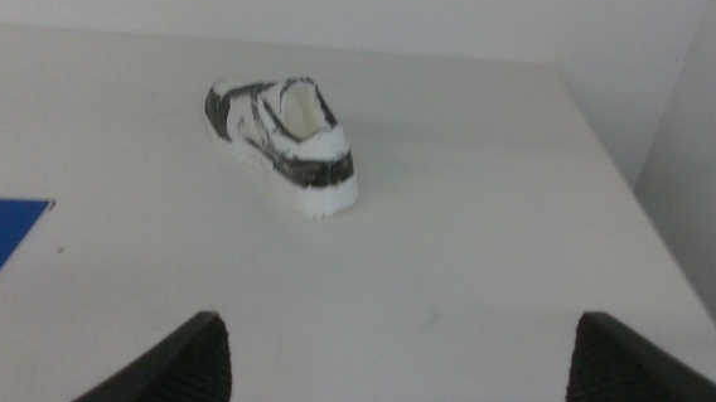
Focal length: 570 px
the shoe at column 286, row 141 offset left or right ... left 62 millimetres
